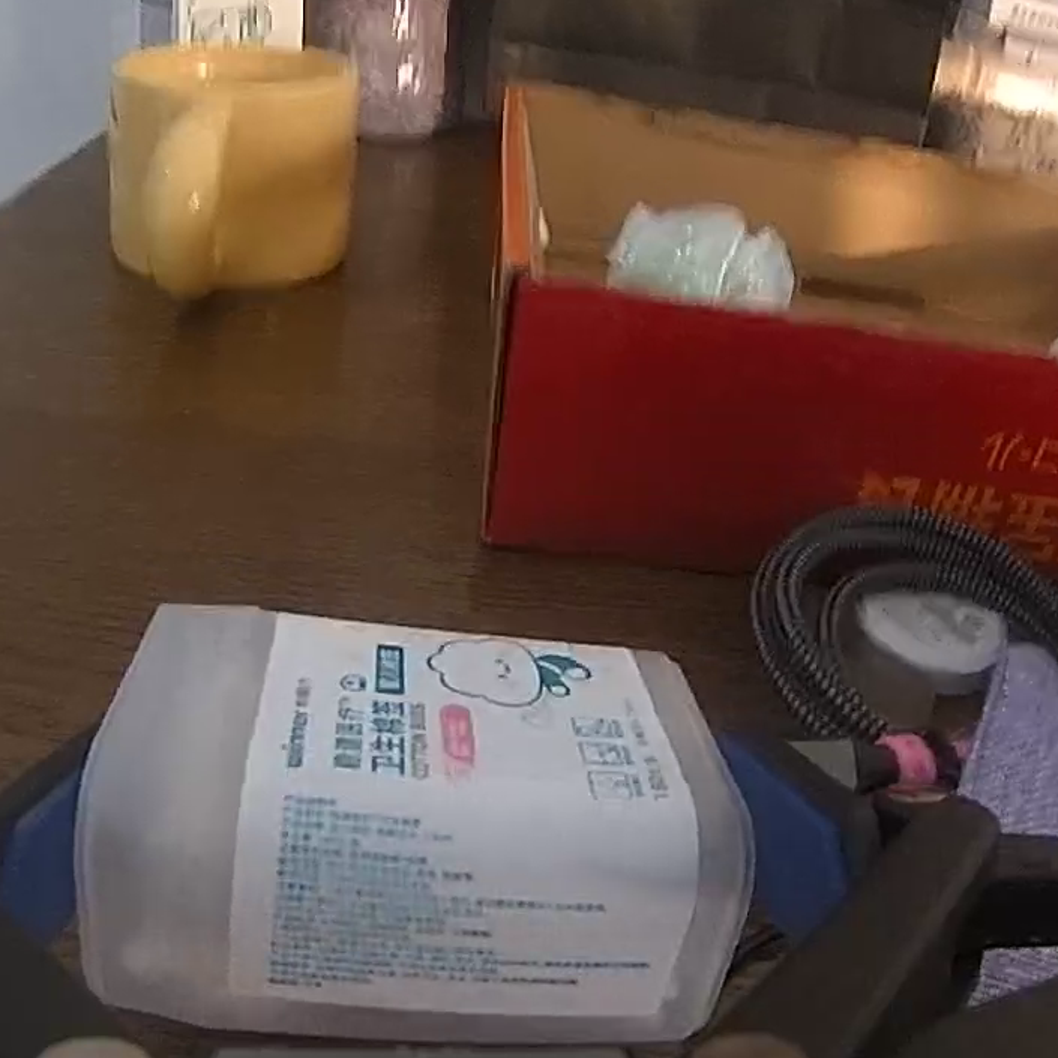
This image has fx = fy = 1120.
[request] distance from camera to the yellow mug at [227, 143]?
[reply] about 354 mm
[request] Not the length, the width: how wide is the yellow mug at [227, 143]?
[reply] about 90 mm
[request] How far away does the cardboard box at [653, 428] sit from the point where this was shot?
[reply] about 248 mm
